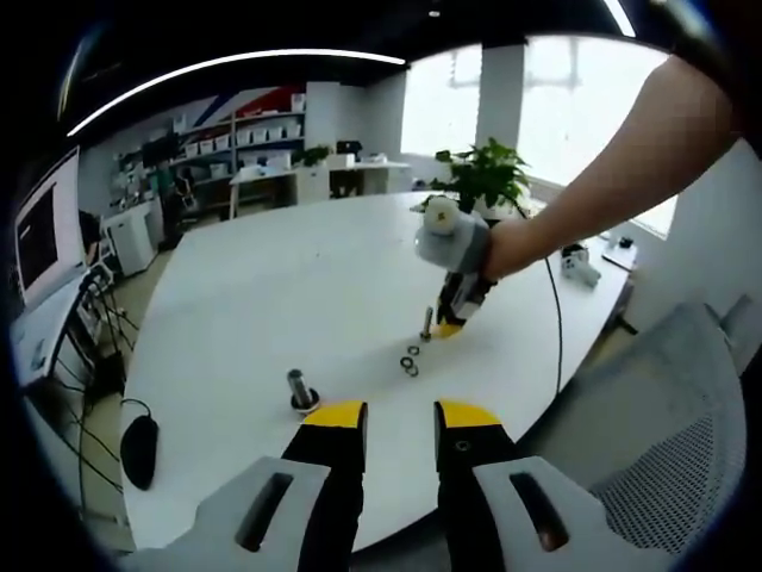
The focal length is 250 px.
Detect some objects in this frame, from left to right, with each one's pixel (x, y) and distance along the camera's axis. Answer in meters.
1. white storage box: [206, 147]; 3.258 m
2. white storage box: [217, 169]; 3.585 m
3. white storage box: [223, 142]; 3.407 m
4. white storage box: [243, 137]; 3.605 m
5. white storage box: [260, 135]; 3.735 m
6. white storage box: [276, 132]; 3.891 m
7. white storage box: [281, 161]; 2.712 m
8. white storage box: [293, 130]; 4.064 m
9. white storage box: [298, 99]; 3.777 m
10. metal bolt: [301, 395]; 0.252 m
11. white cabinet: [312, 184]; 2.699 m
12. green potted plant: [313, 156]; 2.820 m
13. white storage box: [335, 161]; 2.837 m
14. metal bolt: [425, 335]; 0.397 m
15. green potted plant: [492, 174]; 0.850 m

